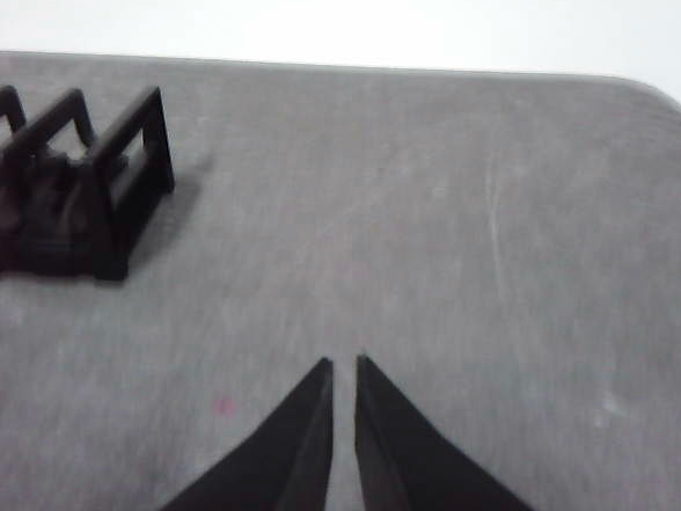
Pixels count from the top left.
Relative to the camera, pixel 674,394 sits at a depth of 26.7 centimetres.
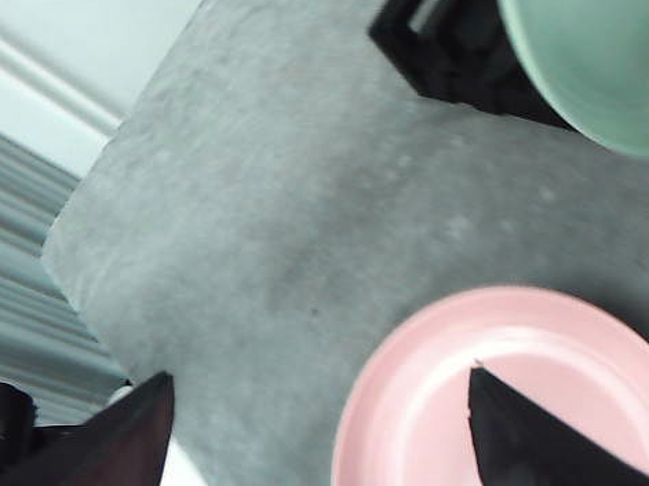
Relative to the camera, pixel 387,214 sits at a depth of 47.3 centimetres.
